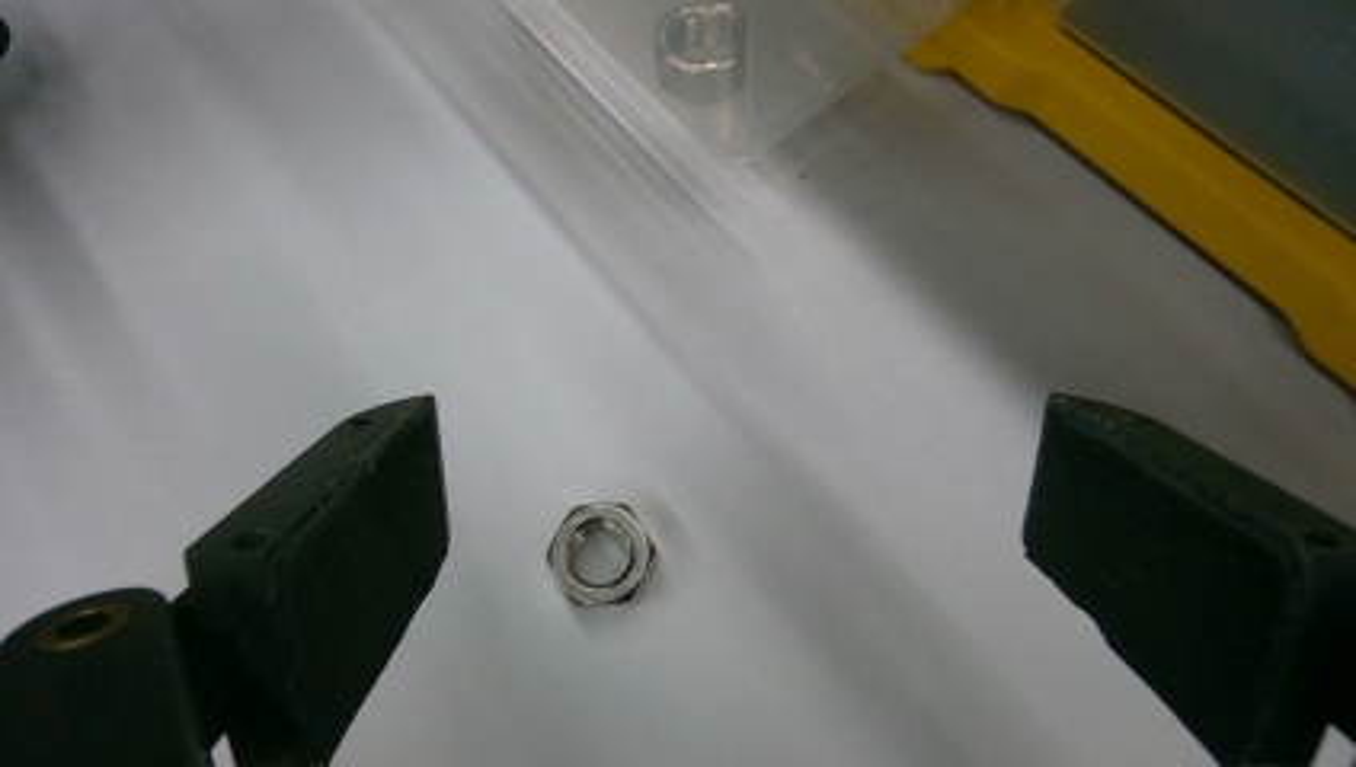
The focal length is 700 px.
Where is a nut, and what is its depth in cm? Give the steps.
Location: (599, 519)
Edges: (579, 601), (626, 507)
Size in pixels = sqrt((626 - 579)**2 + (601 - 507)**2) = 105 px
Actual size ~ 2.2 cm
Distance from the camera = focal length * actual size / size in pixels = 700 * 2.2 / 105 = 14.7 cm
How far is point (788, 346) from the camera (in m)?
0.173
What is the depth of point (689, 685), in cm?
14.8
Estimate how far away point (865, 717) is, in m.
0.144
